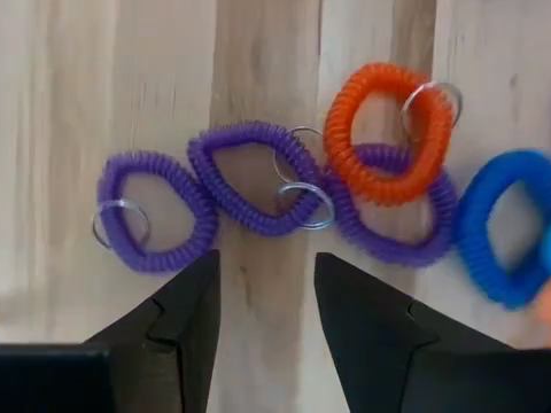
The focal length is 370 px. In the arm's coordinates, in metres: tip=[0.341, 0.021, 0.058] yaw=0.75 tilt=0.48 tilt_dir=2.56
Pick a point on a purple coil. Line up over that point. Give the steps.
Purple coil: at (134, 162)
Spot straight below the gripper: (271, 267)
Offset right in the image ≈ -0.057 m
Offset up in the image ≈ 0.044 m
Image right, in the arm's axes = (cos(yaw), sin(yaw)) = (cos(0.75), sin(0.75)) = (0.732, 0.682)
Image up, in the arm's axes = (-sin(yaw), cos(yaw)) = (-0.682, 0.732)
Move = offset right * image right + offset up * image up = -0.057 * (0.732, 0.682) + 0.044 * (-0.682, 0.732) = (-0.072, -0.007) m
Target = tip + move = (0.341, 0.021) + (-0.072, -0.007) = (0.269, 0.014) m
Distance to move = sqrt((-0.072)^2 + (-0.007)^2) = 0.072 m
Lined up before the move (within 0.02 m)? 0.072 >= 0.02, so no
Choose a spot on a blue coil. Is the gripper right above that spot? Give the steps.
Blue coil: at (510, 287)
Spot straight below the gripper: (271, 267)
Offset right in the image ≈ 0.088 m
Offset up in the image ≈ -0.007 m
Image right, in the arm's axes = (cos(yaw), sin(yaw)) = (cos(0.75), sin(0.75)) = (0.732, 0.682)
Image up, in the arm's axes = (-sin(yaw), cos(yaw)) = (-0.682, 0.732)
Move = offset right * image right + offset up * image up = 0.088 * (0.732, 0.682) + (-0.007) * (-0.682, 0.732) = (0.069, 0.055) m
Target = tip + move = (0.341, 0.021) + (0.069, 0.055) = (0.410, 0.076) m
Distance to move = sqrt(0.069^2 + 0.055^2) = 0.088 m
Lined up (within 0.02 m)? 0.088 >= 0.02, so no
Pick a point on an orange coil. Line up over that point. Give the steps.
Orange coil: at (382, 78)
Spot straight below the gripper: (271, 267)
Offset right in the image ≈ 0.043 m
Offset up in the image ≈ 0.073 m
Image right, in the arm's axes = (cos(yaw), sin(yaw)) = (cos(0.75), sin(0.75)) = (0.732, 0.682)
Image up, in the arm's axes = (-sin(yaw), cos(yaw)) = (-0.682, 0.732)
Move = offset right * image right + offset up * image up = 0.043 * (0.732, 0.682) + 0.073 * (-0.682, 0.732) = (-0.018, 0.083) m
Target = tip + move = (0.341, 0.021) + (-0.018, 0.083) = (0.323, 0.104) m
Distance to move = sqrt((-0.018)^2 + 0.083^2) = 0.085 m
Lined up before the move (within 0.02 m)? 0.085 >= 0.02, so no
